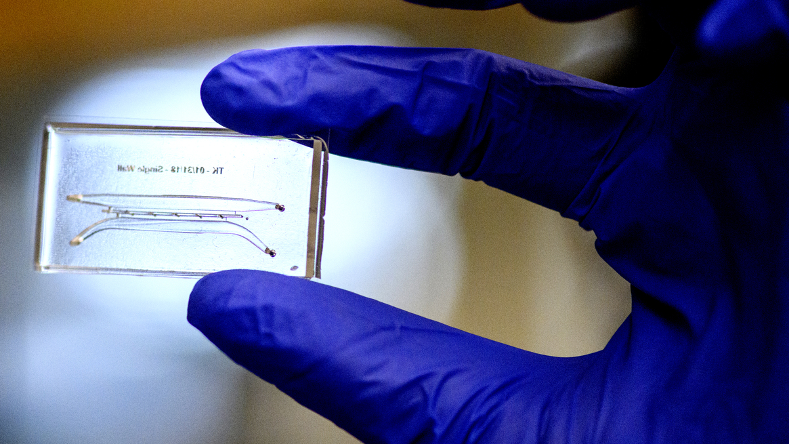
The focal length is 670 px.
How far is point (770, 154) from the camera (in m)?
0.094
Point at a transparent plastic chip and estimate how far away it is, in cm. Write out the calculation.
Pixel: (177, 200)
Edge pixels: (41, 196), (322, 205)
Span in the image = √((322 − 41)² + (205 − 196)²) = 281 px
True span ≈ 5.0 cm
Depth = focal length × true span ÷ span in the image = 670 × 5.0 ÷ 281 = 11.9 cm
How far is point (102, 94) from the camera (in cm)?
14.7
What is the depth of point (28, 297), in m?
0.145
